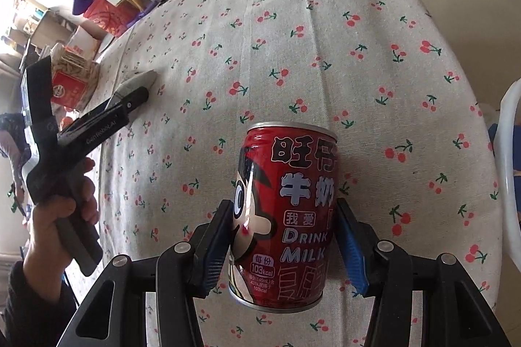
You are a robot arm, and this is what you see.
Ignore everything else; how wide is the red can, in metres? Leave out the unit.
0.045
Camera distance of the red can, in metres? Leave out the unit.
0.089
